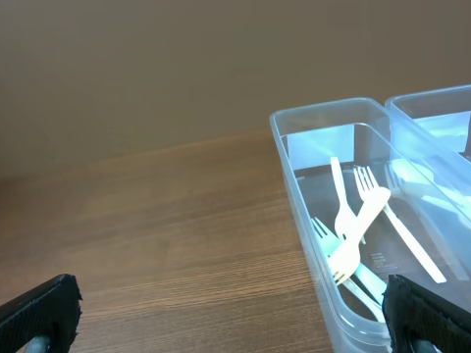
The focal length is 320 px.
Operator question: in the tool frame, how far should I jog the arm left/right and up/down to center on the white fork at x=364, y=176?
Right: 17.0 cm and down: 10.9 cm.

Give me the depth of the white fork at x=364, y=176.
Around 41.4 cm.

